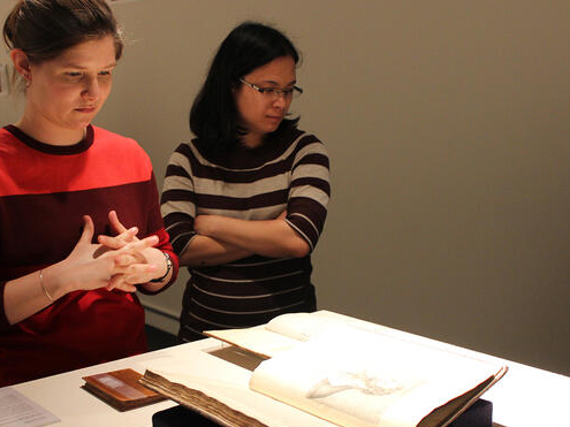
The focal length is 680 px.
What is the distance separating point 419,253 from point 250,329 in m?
1.66

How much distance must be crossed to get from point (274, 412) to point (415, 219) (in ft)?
6.78

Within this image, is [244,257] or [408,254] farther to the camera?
[408,254]

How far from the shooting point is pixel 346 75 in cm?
298

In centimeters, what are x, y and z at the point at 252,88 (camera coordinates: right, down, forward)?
(-9, -34, 182)

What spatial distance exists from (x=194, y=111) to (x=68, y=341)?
859 mm

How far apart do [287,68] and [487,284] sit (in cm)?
126

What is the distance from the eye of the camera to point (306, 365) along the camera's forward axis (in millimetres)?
918

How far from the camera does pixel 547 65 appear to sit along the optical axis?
2.37 meters

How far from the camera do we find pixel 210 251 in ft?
5.82

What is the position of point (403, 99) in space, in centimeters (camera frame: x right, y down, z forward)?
(48, -46, 278)

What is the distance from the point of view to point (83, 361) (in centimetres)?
129

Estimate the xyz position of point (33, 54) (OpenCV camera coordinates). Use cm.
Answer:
(-46, -29, 121)

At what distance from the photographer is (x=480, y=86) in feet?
8.35

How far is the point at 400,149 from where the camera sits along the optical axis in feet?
9.26

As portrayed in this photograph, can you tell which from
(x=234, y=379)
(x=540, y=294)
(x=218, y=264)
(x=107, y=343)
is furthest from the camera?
(x=540, y=294)

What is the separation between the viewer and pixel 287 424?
0.77 meters

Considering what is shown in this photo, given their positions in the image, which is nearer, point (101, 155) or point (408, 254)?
point (101, 155)

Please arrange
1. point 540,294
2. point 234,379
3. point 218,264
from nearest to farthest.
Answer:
1. point 234,379
2. point 218,264
3. point 540,294

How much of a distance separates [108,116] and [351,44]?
2080mm

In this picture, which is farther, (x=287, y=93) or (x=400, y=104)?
(x=400, y=104)

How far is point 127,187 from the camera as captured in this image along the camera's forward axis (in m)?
1.37

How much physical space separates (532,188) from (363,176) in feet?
2.46
